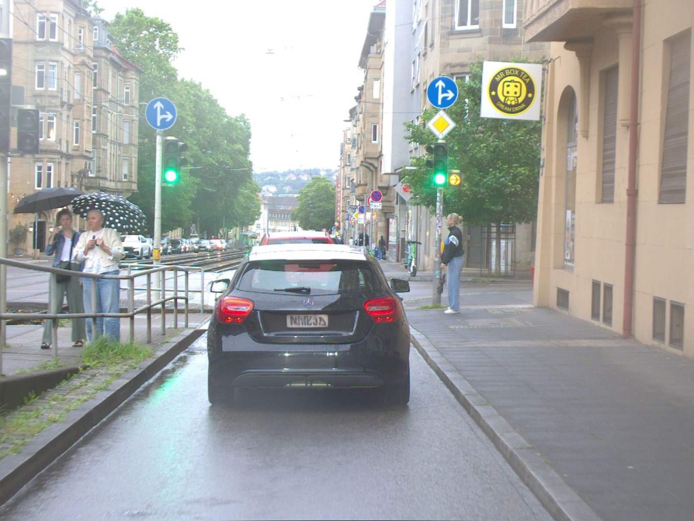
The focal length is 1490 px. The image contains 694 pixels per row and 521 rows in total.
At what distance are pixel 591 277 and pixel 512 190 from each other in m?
22.3

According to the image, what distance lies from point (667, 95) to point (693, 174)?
1.57 m

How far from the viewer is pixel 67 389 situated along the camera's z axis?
12.9 metres

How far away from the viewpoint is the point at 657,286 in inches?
734

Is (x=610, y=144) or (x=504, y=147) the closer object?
(x=610, y=144)

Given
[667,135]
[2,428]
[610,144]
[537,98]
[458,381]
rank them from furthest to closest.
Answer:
[537,98]
[610,144]
[667,135]
[458,381]
[2,428]

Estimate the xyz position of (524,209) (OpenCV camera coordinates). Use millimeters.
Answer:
(5458, -1564, 45743)

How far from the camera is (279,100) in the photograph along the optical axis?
27.4m

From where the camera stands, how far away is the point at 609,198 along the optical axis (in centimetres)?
2217

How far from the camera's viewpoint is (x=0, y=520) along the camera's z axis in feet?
25.7

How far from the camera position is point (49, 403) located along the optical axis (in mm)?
11683

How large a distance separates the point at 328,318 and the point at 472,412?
167 centimetres

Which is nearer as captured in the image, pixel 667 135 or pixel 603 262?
pixel 667 135

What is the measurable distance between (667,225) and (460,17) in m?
36.5

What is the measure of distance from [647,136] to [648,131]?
3.3 inches

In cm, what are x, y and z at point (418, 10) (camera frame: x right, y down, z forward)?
(341, -1186, 7111)

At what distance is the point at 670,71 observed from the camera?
60.4 feet

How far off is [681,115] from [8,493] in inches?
465

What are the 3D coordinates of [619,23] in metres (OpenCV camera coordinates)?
(3.63, -3.13, 19.82)

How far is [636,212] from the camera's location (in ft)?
66.4

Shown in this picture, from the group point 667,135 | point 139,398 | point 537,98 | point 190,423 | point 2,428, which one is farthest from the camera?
point 537,98

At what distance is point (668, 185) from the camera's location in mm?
18248

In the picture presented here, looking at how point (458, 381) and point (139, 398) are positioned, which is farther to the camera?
point (458, 381)
